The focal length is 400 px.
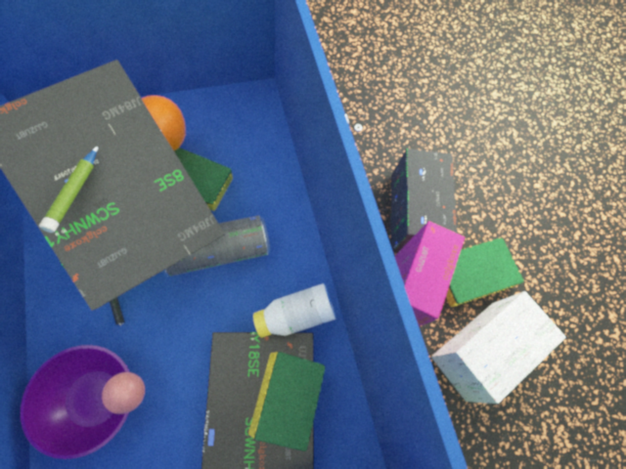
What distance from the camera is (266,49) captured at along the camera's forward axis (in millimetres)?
593

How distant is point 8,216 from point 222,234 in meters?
0.287

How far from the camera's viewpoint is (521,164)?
64.2 centimetres

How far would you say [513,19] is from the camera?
759mm

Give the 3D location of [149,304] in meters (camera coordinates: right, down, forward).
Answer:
(-0.207, 0.089, 0.507)

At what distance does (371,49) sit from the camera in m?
0.698

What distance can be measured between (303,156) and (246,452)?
370mm

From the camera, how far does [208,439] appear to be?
0.436 m

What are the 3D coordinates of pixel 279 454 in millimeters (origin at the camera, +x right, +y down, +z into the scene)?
(-37, 241, 437)

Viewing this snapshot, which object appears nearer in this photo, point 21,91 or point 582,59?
point 21,91

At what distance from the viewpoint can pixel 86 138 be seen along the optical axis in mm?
411

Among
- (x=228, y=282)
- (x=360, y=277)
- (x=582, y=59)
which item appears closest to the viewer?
(x=360, y=277)

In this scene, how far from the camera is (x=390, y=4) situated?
2.433 ft

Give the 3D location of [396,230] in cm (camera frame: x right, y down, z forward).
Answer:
(11.4, -0.6, 54.8)

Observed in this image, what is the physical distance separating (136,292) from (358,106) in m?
0.436

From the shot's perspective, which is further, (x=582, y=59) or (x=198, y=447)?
(x=582, y=59)

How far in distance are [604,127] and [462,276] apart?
41.2 centimetres

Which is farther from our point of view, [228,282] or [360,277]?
[228,282]

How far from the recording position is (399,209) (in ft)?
1.784

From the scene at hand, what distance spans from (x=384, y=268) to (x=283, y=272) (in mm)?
236

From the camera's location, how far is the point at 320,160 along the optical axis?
0.464m

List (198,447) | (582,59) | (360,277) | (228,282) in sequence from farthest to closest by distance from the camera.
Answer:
(582,59)
(228,282)
(198,447)
(360,277)

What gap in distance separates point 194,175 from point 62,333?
254 mm
